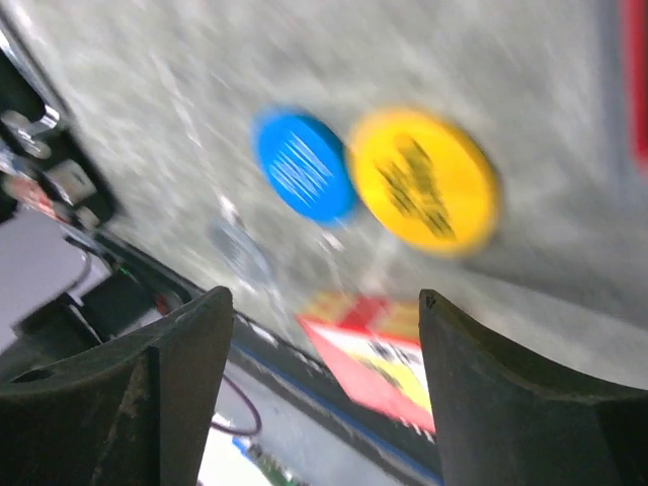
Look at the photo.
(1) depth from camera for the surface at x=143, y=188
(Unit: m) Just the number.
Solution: 0.333
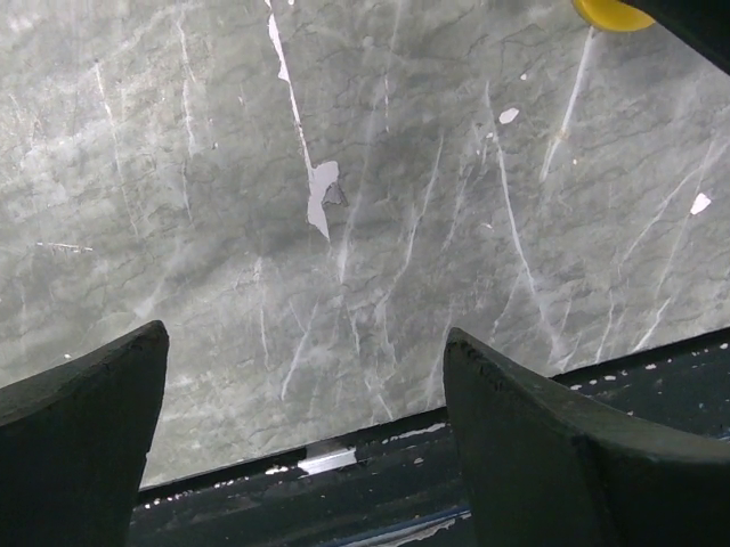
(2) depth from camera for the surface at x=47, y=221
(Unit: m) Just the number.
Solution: 0.185
